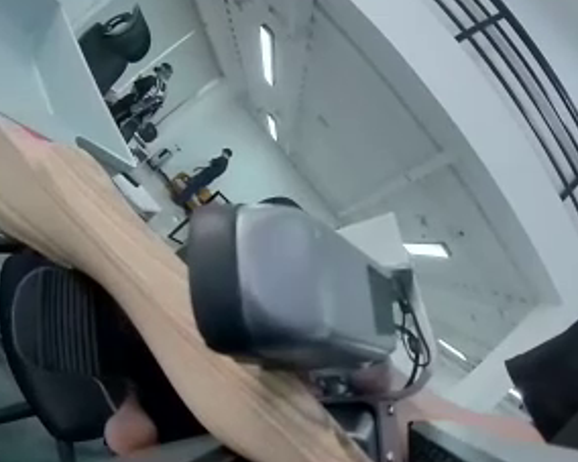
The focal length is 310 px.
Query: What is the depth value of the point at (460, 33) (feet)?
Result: about 6.4 ft
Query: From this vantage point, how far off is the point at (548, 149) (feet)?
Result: about 6.6 ft
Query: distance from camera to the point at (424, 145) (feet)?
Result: about 8.7 ft
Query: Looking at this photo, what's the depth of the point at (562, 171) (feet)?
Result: about 6.5 ft
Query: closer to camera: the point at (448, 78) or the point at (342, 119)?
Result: the point at (448, 78)
